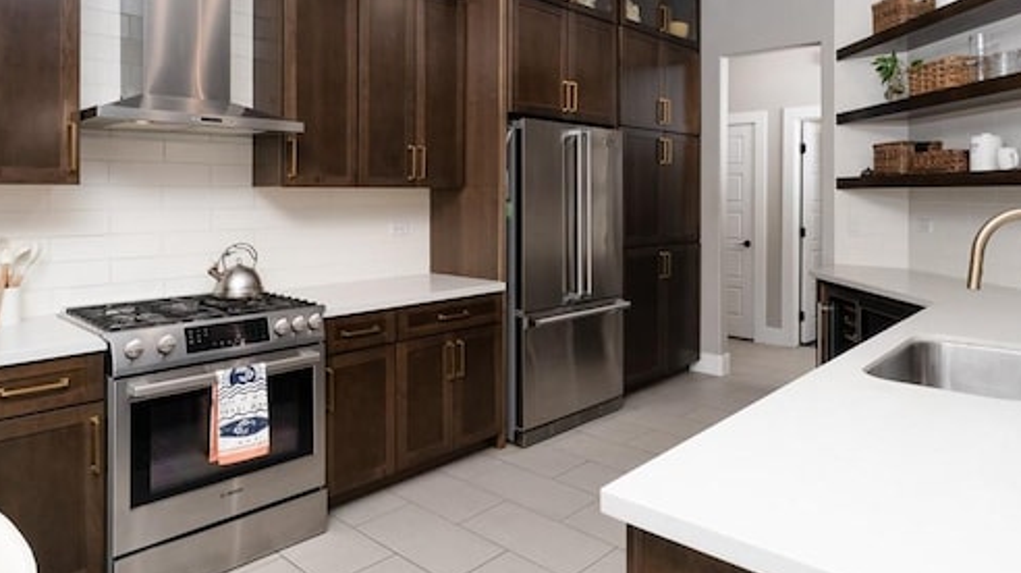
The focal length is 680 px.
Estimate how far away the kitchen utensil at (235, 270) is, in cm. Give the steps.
Endpoints: (206, 272), (259, 272)
Actual size ≈ 22.6 cm
Apparent size = 259 - 206 = 53 px
Depth = focal length × actual size / apparent size = 680 × 22.6 / 53 = 290.0 cm
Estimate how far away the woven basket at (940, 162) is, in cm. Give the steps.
Endpoints: (911, 161), (968, 161)
Actual size ≈ 29.0 cm
Apparent size = 968 - 911 = 57 px
Depth = focal length × actual size / apparent size = 680 × 29.0 / 57 = 346.0 cm
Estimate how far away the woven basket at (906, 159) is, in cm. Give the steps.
Endpoints: (871, 147), (942, 147)
Actual size ≈ 39.9 cm
Apparent size = 942 - 871 = 71 px
Depth = focal length × actual size / apparent size = 680 × 39.9 / 71 = 382.1 cm
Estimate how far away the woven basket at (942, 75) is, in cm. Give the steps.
Endpoints: (907, 79), (979, 66)
Actual size ≈ 36.9 cm
Apparent size = √((979 - 907)² + (79 - 66)²) = 73 px
Depth = focal length × actual size / apparent size = 680 × 36.9 / 73 = 343.7 cm
